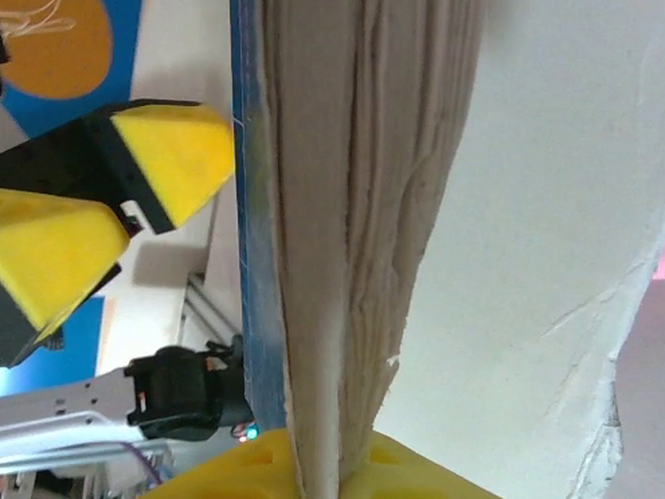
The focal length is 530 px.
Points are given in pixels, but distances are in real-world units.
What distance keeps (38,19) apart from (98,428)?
50.2 centimetres

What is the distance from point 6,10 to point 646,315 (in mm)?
729

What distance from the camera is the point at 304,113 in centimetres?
5.7

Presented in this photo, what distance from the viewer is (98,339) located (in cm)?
79.2

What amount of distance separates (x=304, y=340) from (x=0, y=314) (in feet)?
0.447

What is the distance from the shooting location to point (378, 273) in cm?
6.5

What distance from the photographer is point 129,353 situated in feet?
2.715

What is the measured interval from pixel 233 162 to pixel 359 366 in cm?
16.7

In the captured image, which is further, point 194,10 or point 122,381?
point 194,10

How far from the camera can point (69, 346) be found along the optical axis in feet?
2.516

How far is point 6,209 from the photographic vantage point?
15.3 cm

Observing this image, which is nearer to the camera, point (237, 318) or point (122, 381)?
point (122, 381)

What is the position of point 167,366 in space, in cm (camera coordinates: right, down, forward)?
(-16.3, 11.5, 51.1)

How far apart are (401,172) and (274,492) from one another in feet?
0.147

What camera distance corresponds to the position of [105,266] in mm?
156

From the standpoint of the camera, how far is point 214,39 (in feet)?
2.499

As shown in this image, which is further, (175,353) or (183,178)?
(175,353)

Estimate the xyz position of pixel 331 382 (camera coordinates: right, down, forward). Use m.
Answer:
(0.000, 0.016, 0.064)

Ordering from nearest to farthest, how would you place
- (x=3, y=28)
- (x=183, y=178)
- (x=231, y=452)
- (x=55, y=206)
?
(x=231, y=452)
(x=55, y=206)
(x=183, y=178)
(x=3, y=28)

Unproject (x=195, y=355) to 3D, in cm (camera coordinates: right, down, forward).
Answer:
(-14.0, 10.9, 53.1)

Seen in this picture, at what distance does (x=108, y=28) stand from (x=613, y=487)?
2.399 feet

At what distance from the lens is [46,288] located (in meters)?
0.151

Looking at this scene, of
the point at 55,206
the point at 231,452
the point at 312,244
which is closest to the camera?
the point at 312,244
